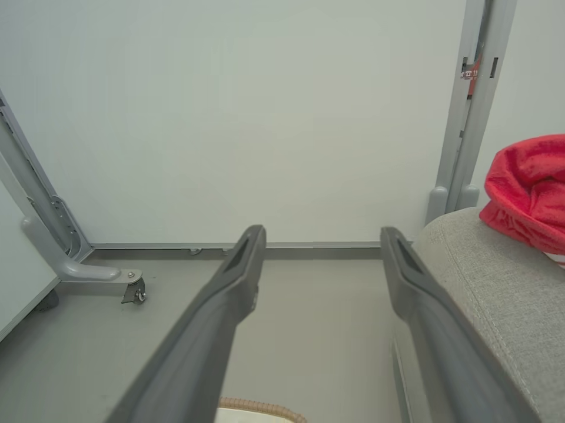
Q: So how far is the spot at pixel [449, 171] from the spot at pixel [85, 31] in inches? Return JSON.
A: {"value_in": 29.0}
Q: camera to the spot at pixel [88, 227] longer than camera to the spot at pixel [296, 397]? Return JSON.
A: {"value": true}
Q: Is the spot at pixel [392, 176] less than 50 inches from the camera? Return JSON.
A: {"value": true}
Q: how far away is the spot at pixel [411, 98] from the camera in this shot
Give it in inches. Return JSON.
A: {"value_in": 20.0}
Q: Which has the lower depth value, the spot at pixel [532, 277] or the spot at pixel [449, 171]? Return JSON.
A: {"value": "spot at pixel [532, 277]"}
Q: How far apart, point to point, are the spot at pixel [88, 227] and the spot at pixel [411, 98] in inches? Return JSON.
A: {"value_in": 32.7}
